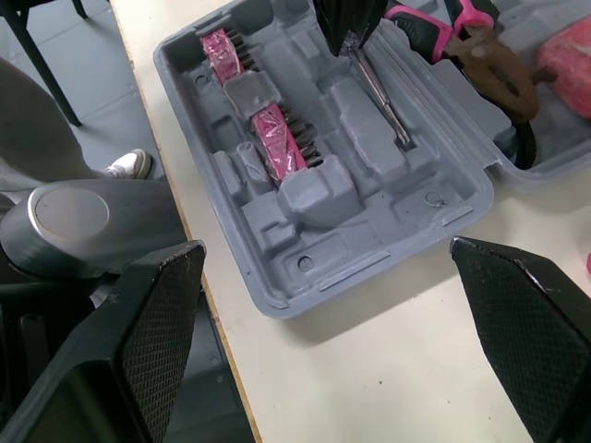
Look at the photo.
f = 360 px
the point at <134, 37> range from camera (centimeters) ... 28.6
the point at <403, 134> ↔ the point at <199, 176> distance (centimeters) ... 12.0
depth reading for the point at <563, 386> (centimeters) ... 6.0
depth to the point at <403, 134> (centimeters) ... 18.2
